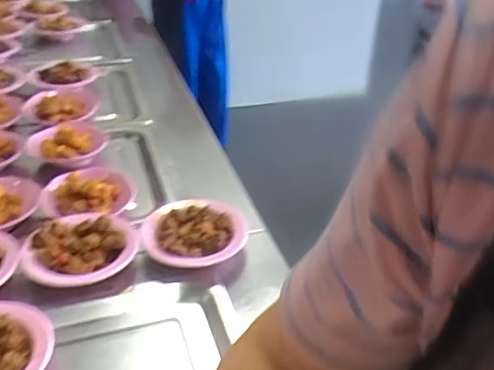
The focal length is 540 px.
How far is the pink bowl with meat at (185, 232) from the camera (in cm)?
75.8
